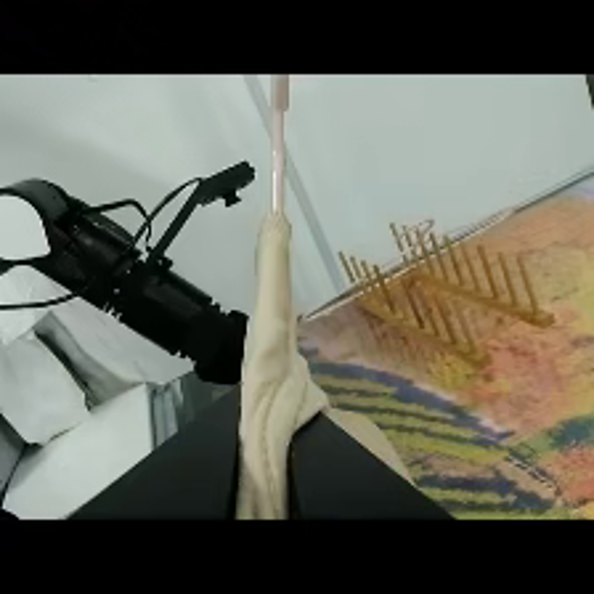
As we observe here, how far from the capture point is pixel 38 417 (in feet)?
3.929

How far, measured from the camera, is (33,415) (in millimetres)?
1193

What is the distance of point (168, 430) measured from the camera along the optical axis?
104.7 centimetres

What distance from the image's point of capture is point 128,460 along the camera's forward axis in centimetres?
101.0

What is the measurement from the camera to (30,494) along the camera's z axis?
1045 millimetres

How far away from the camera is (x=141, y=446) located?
1.032 metres

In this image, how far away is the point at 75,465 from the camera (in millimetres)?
1075

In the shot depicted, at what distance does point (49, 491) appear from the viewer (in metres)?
1.025
